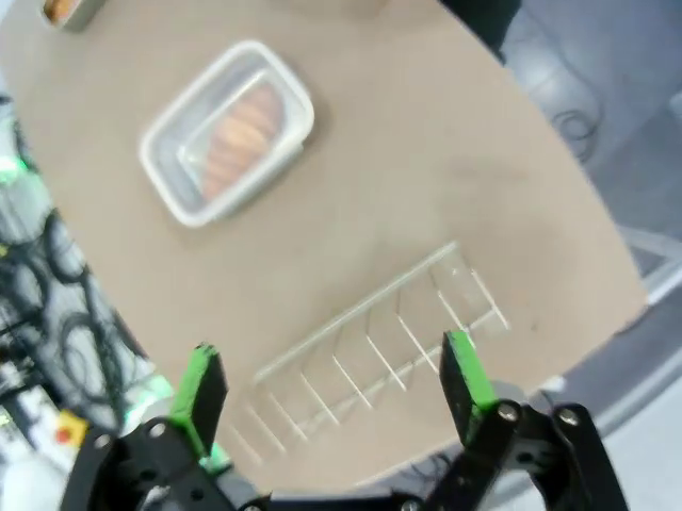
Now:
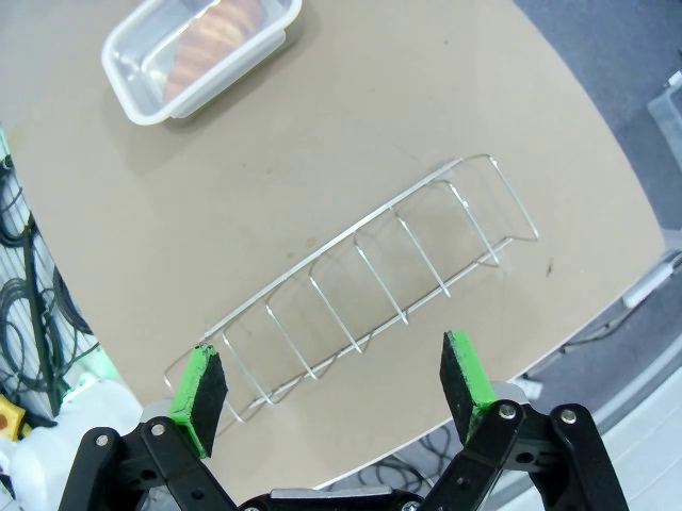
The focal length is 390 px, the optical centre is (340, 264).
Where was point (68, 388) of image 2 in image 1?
[130, 403]
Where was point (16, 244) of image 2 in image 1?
[73, 281]
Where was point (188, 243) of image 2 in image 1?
[236, 308]
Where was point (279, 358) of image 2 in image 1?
[314, 395]
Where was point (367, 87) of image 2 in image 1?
[377, 181]
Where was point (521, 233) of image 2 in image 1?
[507, 302]
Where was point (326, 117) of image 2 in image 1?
[343, 209]
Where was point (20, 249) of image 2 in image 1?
[78, 285]
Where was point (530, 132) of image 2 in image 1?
[519, 215]
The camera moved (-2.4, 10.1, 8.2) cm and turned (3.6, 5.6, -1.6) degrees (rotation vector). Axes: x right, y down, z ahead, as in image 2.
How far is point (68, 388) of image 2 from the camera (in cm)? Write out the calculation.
Same point in image 1: (130, 403)
Lens distortion: too large to triangulate
Depth by eye: about 54.5 cm
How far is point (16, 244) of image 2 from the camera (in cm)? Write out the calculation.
Same point in image 1: (73, 281)
Lens distortion: too large to triangulate
Depth by eye: about 55.4 cm
